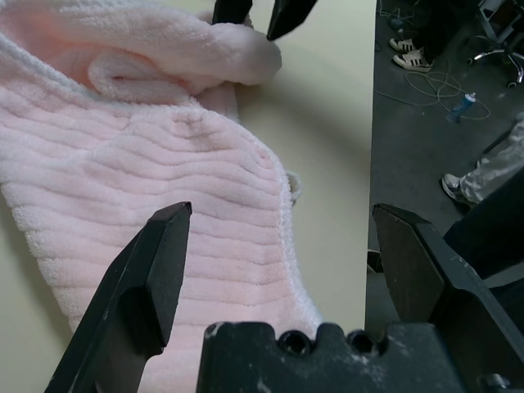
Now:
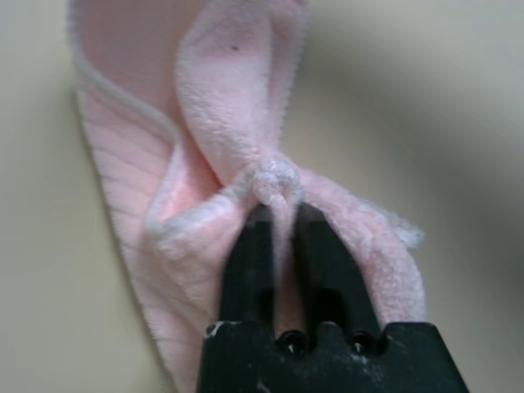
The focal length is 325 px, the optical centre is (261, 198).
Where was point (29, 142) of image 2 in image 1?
out of view
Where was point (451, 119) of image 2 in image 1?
[284, 114]
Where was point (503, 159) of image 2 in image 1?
[315, 137]
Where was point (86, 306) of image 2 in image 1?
out of view
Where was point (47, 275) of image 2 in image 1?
out of view
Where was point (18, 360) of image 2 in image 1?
out of view
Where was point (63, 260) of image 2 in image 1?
out of view
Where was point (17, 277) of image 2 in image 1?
out of view
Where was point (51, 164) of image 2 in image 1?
out of view
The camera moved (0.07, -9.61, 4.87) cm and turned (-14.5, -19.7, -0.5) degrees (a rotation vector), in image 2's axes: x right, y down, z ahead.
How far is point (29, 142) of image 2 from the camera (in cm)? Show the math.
Same point in image 1: out of view, so can't triangulate
Depth: about 19.3 cm
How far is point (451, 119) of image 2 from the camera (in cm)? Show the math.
Same point in image 1: (284, 114)
Lens distortion: small
Corrected for the turn = (284, 114) rotated by (14.5, 19.7, 0.5) degrees = (416, 4)
Disparity in y = 4 - 119 = -115 px
Pixels from centre = 4 - 198 = -194 px
Depth = (focal length * move down - pixels from centre * move ahead) / disparity = (325 * (-9.61) - (-194) * 4.87) / (-115) = (-3123.25 - (-944.78)) / (-115) = -2178.47 / (-115) = 18.9 cm
